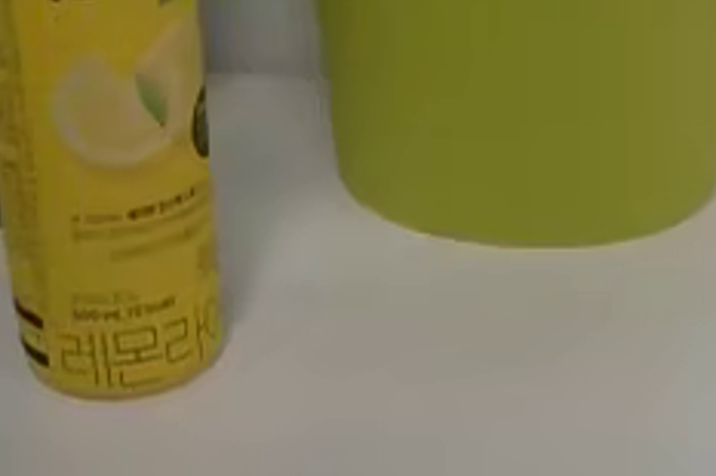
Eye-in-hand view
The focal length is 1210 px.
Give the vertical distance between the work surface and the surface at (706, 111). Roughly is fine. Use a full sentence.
Relative to the work surface, the height of the surface at (706, 111) is 44 millimetres.

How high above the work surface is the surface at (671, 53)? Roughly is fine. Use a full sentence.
The surface at (671, 53) is 71 millimetres above the work surface.

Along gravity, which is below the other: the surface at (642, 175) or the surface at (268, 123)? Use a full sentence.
Of the surface at (642, 175) and the surface at (268, 123), the surface at (268, 123) is lower.

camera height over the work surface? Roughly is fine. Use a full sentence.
The lens's height over the work surface is 206 millimetres.

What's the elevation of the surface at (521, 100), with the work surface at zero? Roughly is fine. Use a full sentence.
Relative to the work surface, the height of the surface at (521, 100) is 58 millimetres.

